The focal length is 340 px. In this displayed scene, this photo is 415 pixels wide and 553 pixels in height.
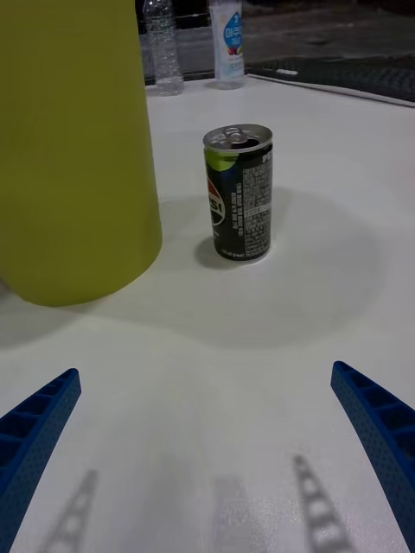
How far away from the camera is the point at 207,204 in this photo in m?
0.389

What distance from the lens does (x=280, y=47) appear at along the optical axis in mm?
4467

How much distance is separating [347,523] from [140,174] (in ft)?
0.829

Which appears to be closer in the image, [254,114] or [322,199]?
[322,199]

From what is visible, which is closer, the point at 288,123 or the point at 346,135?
the point at 346,135

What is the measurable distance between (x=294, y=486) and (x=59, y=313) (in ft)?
0.717

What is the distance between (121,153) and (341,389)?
20.2 centimetres

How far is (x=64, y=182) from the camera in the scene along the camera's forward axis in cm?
22.1

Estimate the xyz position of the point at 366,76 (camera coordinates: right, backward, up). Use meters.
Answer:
(0.307, -0.635, 0.384)

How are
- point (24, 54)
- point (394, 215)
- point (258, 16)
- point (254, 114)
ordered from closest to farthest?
point (24, 54), point (394, 215), point (254, 114), point (258, 16)

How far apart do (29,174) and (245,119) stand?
0.473 m

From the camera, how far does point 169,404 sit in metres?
0.213

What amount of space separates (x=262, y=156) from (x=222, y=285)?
10.6 cm

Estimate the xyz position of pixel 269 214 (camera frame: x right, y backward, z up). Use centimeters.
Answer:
(5.4, -28.4, 5.4)

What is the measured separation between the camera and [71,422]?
0.694ft

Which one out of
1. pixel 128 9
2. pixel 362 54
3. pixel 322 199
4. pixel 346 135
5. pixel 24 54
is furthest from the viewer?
pixel 362 54

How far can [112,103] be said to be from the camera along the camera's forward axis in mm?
215

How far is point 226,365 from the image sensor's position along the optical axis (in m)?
0.230

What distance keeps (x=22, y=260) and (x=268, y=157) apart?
200 mm

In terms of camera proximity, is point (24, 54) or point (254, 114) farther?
point (254, 114)

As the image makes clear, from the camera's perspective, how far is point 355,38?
173.13 inches

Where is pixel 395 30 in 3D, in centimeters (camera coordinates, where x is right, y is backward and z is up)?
(253.3, -444.7, 329.0)

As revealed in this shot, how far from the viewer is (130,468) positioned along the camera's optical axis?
187mm
